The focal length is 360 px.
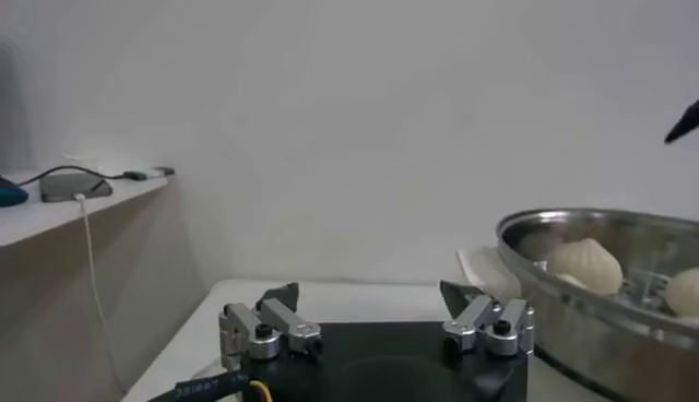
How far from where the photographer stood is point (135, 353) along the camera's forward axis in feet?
2.602

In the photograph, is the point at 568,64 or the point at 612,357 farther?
the point at 568,64

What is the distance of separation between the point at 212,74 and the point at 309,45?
181mm

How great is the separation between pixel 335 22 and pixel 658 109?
0.572 metres

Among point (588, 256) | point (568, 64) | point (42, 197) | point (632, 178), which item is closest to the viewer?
point (588, 256)

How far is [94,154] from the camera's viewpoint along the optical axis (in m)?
0.681

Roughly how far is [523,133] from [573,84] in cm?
11.2

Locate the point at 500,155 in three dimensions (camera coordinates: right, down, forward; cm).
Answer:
(26.6, -8.8, 64.4)

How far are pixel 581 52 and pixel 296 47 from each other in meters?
0.480

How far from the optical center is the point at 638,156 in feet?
2.075

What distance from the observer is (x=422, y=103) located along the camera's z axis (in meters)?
0.628

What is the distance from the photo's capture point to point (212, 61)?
0.628 m

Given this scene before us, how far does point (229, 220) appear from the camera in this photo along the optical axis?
70.2 centimetres

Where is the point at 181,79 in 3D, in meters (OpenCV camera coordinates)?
(-0.306, -0.224, 0.637)

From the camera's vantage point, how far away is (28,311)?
2.545 feet

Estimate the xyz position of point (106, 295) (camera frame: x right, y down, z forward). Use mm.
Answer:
(-527, 194, 758)

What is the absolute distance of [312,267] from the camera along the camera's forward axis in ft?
2.359

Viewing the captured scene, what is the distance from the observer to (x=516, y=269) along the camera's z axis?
31.0cm

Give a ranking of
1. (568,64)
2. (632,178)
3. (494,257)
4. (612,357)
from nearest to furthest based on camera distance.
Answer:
1. (612,357)
2. (494,257)
3. (568,64)
4. (632,178)

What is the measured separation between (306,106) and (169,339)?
0.582 m

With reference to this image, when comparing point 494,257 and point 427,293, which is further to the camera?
point 427,293

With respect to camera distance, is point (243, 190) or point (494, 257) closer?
point (494, 257)

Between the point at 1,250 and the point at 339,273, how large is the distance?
0.702 meters
